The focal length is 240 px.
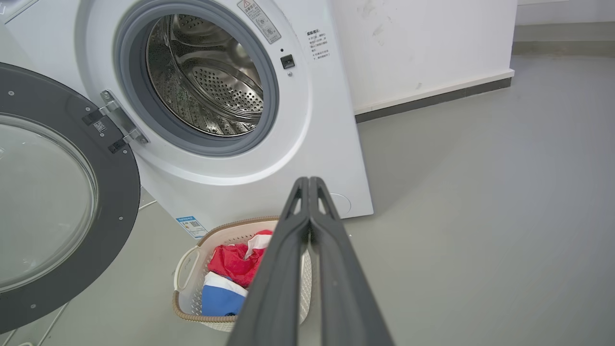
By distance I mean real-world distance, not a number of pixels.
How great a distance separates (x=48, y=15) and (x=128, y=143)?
27.0 centimetres

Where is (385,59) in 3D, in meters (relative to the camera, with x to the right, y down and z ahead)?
(0.324, -0.445, 0.950)

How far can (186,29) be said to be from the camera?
2.459 ft

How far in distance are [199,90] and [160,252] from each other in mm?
621

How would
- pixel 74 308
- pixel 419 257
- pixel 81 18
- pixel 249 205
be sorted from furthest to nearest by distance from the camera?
pixel 74 308 → pixel 249 205 → pixel 419 257 → pixel 81 18

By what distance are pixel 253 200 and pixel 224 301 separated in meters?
0.257

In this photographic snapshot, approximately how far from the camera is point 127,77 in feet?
1.605

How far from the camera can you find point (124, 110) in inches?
20.97

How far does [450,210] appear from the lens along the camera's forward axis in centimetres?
63.7

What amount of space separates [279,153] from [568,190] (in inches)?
28.89

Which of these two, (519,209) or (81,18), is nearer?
(81,18)

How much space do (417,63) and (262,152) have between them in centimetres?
77.8

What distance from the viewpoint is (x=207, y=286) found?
539mm

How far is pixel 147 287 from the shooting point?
0.762 metres

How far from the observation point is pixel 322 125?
1.642ft

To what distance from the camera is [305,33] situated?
394mm

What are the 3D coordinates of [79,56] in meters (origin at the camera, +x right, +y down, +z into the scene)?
(-0.452, -0.227, 0.456)

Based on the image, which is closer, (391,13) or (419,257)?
(419,257)

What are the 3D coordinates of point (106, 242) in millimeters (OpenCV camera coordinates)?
(-436, 161, 507)

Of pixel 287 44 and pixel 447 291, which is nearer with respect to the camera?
pixel 287 44

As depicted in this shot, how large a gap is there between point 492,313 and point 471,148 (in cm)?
53.2

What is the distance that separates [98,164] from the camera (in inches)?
19.18

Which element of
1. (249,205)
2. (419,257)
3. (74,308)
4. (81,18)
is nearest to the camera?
(81,18)
